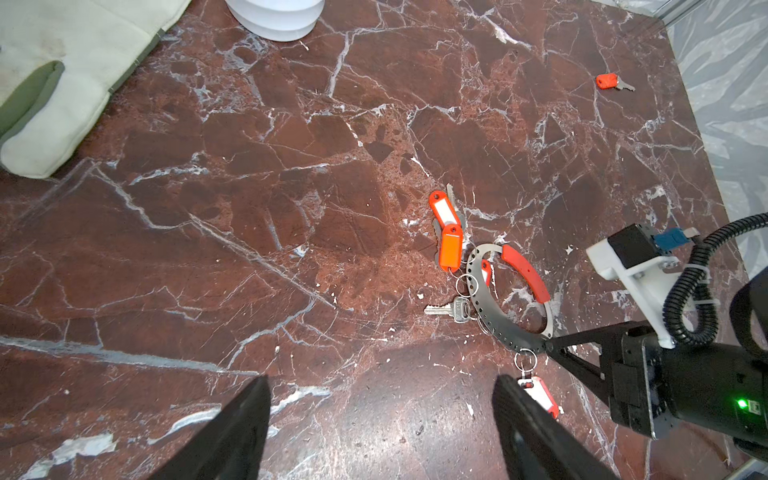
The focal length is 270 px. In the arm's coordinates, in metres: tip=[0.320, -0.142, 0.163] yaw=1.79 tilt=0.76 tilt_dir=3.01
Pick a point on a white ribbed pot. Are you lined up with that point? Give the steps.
White ribbed pot: pixel (281, 21)
Spot straight below the gripper: (325, 344)
Gap right in the image: about -0.056 m
Gap up in the image: about 0.269 m
Image right, in the arm's axes = (cos(yaw), sin(yaw)) = (cos(1.79), sin(1.79)) = (-0.217, 0.976)
Image up, in the arm's axes = (-sin(yaw), cos(yaw)) = (-0.976, -0.217)
Move = gap right * image right + gap up * image up = -0.056 * (-0.217, 0.976) + 0.269 * (-0.976, -0.217) = (-0.250, -0.113) m
New position = tip + move = (0.320, -0.142) + (-0.250, -0.113) = (0.070, -0.255) m
Length of the move = sqrt((-0.250)^2 + (-0.113)^2) = 0.274 m
Lined up (within 0.02 m)? 0.274 >= 0.02, so no
